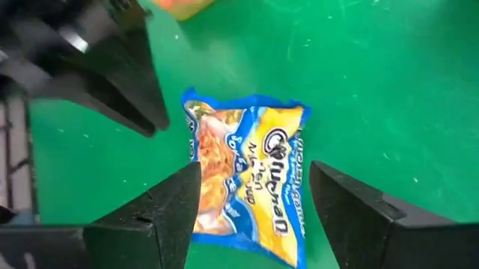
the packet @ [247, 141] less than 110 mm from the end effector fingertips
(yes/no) Yes
